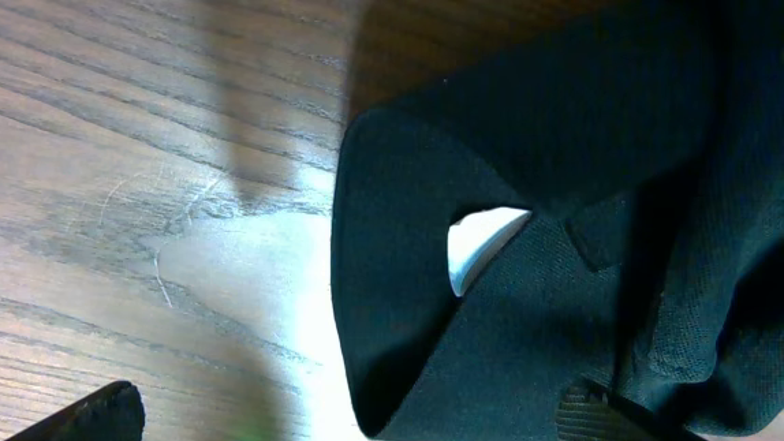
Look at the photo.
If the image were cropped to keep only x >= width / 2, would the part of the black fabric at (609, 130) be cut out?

no

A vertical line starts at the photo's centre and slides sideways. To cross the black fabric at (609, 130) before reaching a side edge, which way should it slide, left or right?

right

